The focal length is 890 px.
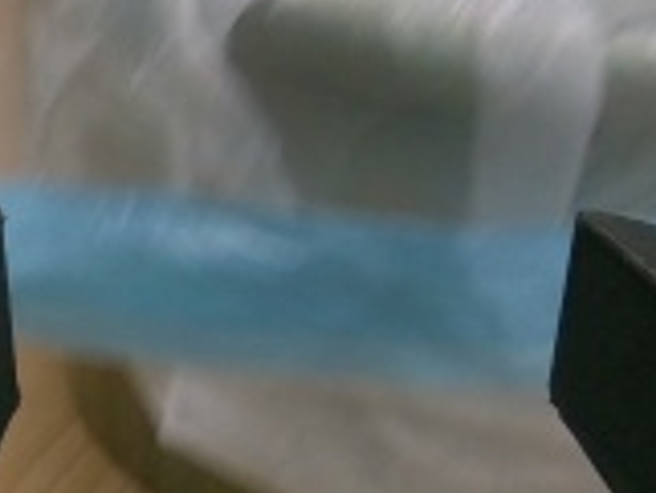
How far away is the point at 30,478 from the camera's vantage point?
0.924ft

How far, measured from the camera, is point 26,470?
284mm

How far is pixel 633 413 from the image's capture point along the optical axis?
0.099 m

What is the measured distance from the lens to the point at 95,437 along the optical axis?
0.298 m

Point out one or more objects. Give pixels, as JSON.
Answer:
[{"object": "blurred bag", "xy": [393, 55]}]

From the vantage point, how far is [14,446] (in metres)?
0.289

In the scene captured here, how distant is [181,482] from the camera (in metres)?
0.276
